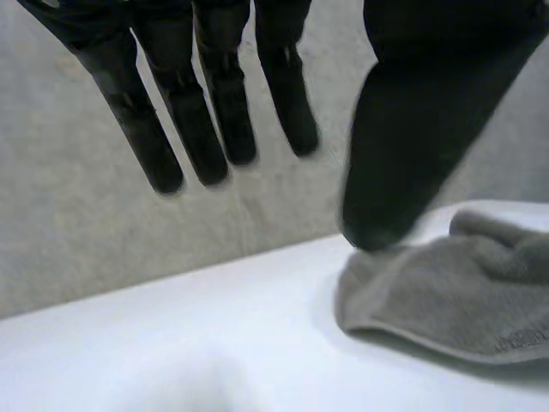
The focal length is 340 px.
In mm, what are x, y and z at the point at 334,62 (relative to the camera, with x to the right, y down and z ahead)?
(130, -323, 739)

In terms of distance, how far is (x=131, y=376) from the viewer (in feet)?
1.17

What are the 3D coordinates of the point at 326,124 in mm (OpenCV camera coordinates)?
(113, -186, 746)

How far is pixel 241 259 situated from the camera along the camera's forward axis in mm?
693

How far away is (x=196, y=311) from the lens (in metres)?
0.49

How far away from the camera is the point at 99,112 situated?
58.7 cm

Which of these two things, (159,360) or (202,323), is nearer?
(159,360)

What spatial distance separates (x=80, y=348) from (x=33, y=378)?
0.194 ft

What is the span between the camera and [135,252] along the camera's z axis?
24.72 inches

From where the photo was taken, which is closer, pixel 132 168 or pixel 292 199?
pixel 132 168

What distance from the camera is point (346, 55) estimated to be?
74.9cm

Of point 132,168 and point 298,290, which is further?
point 132,168

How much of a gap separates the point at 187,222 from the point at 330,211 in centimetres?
31.8

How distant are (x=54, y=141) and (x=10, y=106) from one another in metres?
0.08

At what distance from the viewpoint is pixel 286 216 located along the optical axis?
73.1cm

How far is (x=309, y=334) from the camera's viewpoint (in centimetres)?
38.2

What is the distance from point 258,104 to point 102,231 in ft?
1.27

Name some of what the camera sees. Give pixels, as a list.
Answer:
- towel (455, 291)
